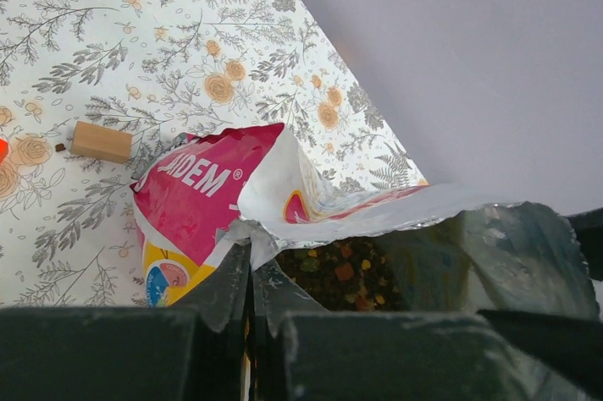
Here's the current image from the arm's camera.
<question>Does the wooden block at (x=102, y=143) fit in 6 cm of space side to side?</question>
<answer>yes</answer>
